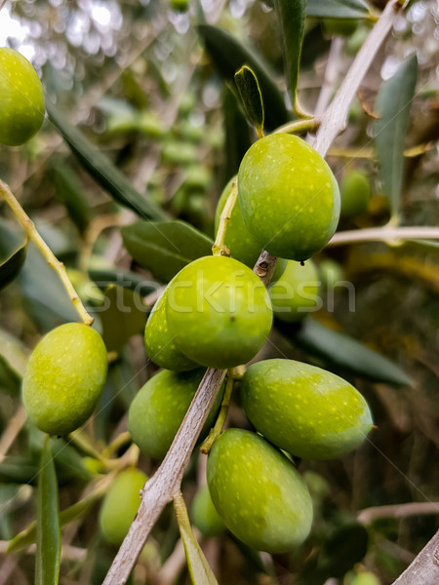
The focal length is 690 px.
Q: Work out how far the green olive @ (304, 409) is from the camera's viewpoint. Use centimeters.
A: 11.8 centimeters
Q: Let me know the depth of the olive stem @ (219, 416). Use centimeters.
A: 12.5 centimeters
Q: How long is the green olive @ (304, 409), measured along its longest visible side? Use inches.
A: 0.9 inches
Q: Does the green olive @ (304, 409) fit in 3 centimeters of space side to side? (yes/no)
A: yes
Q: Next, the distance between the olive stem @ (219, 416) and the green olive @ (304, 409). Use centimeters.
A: 1.6 centimeters
